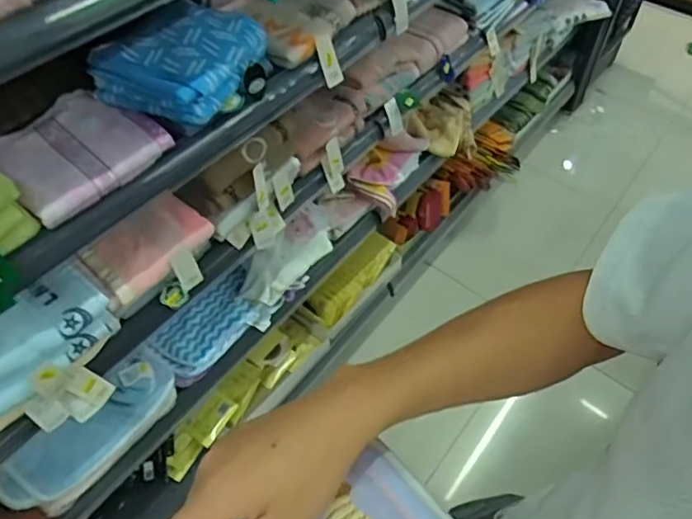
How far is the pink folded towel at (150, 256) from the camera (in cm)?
85.9
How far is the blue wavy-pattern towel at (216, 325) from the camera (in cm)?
115.4
